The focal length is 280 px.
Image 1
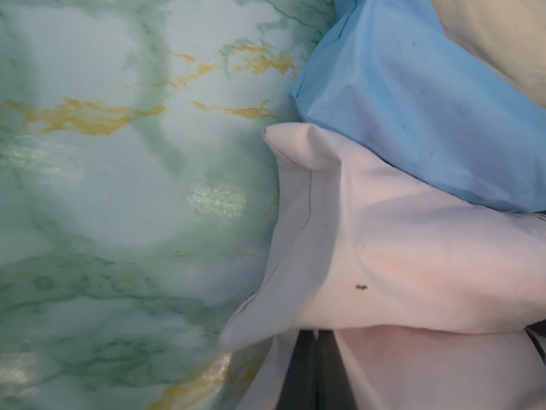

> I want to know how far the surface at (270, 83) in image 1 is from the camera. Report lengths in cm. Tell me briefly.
Its depth is about 12.2 cm.
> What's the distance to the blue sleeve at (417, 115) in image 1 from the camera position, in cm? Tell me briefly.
The blue sleeve at (417, 115) in image 1 sits about 11.0 cm away.
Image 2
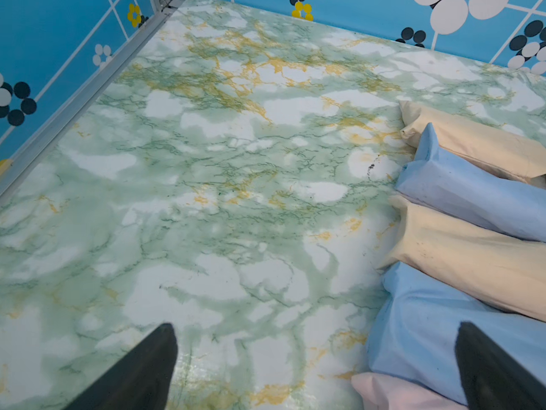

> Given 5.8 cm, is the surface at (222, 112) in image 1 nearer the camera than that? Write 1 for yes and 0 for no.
0
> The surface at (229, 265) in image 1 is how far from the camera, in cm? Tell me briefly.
The depth is 12.0 cm.
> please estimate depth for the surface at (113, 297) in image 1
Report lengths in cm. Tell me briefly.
It's about 10.7 cm away.
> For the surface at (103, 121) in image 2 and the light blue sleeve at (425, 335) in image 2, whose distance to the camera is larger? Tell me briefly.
The surface at (103, 121) in image 2 lies farther out.
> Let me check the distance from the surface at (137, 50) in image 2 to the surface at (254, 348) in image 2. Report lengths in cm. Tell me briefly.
It comes to 37.8 cm.
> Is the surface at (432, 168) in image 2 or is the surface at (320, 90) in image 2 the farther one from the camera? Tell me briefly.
Farther: the surface at (320, 90) in image 2
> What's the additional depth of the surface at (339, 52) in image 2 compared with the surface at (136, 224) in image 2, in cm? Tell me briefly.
The surface at (339, 52) in image 2 is farther by 13.6 cm.
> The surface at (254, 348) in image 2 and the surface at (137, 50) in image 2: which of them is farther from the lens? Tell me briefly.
The surface at (137, 50) in image 2 lies farther out.
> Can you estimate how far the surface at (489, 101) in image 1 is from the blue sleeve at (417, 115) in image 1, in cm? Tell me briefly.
They're about 3.4 cm apart.
